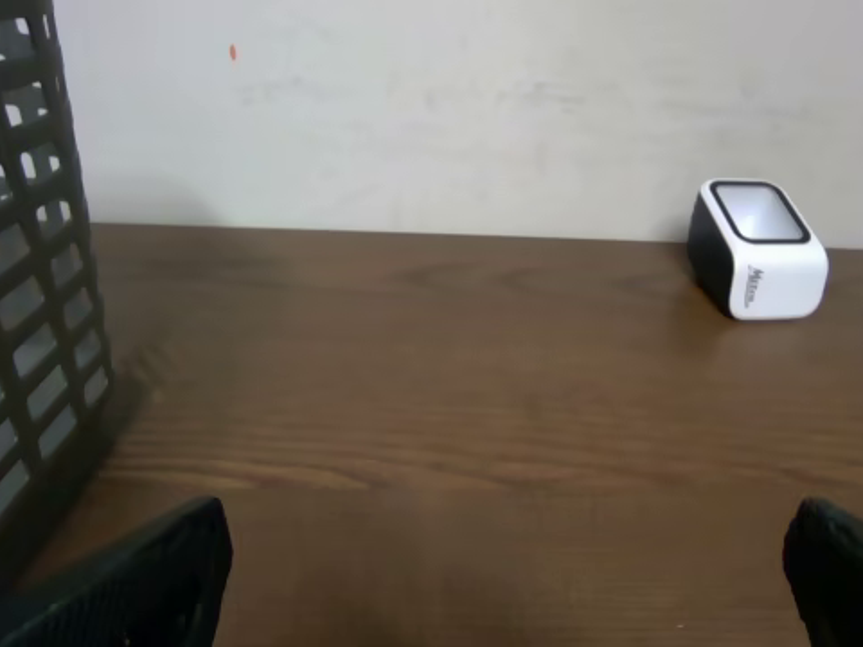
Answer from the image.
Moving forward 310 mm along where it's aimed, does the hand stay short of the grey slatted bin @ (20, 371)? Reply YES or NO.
NO
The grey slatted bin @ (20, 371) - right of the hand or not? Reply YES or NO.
NO
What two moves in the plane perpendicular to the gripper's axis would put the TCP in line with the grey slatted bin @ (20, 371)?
left 191 mm, down 45 mm
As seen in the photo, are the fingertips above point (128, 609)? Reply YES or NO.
YES
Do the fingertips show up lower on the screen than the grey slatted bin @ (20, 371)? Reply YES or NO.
YES
